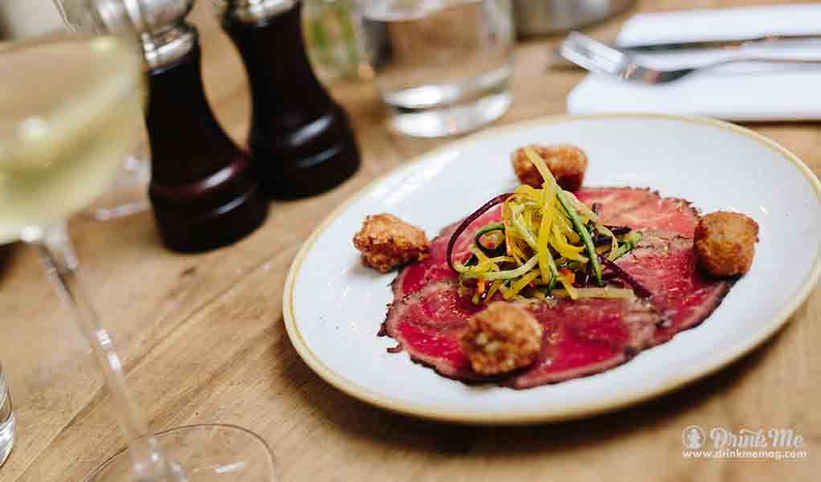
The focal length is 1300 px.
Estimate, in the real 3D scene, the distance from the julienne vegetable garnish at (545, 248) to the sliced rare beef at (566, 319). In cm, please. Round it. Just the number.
4
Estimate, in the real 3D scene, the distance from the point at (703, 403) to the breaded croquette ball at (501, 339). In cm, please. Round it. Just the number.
9
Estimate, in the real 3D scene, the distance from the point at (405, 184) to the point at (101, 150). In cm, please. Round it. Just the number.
28
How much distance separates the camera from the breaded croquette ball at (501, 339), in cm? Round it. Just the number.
57
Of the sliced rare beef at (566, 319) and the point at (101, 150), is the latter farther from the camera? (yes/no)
No
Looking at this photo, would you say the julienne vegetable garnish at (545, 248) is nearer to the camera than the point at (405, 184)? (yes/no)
Yes
